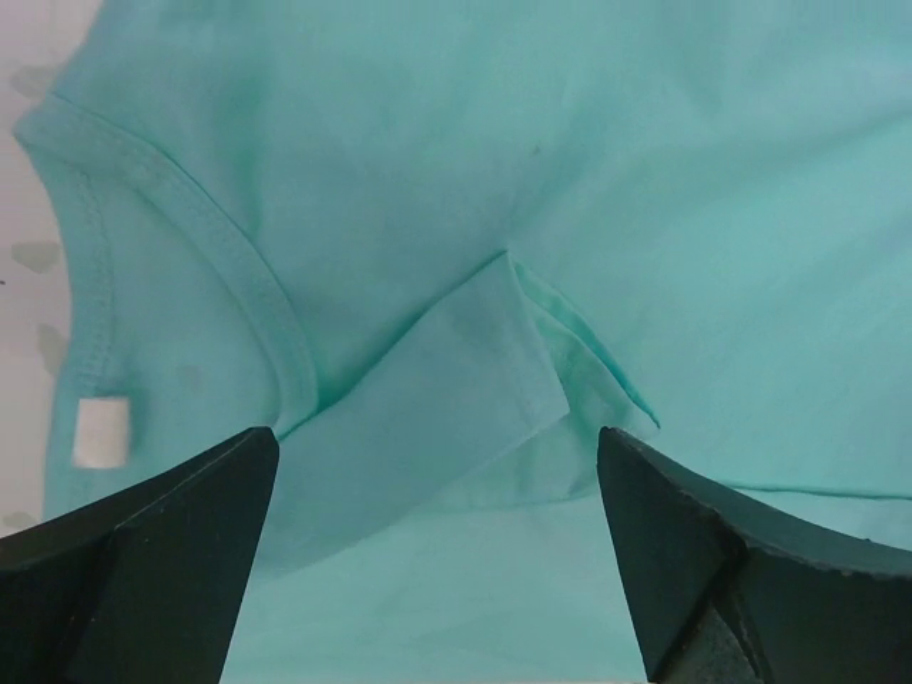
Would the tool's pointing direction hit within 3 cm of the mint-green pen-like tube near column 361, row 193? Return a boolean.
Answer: mint-green pen-like tube not found
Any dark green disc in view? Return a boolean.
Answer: false
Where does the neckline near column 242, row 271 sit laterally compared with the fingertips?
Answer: 6.8 cm left
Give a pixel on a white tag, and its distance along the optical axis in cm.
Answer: column 101, row 432, 19.4 cm
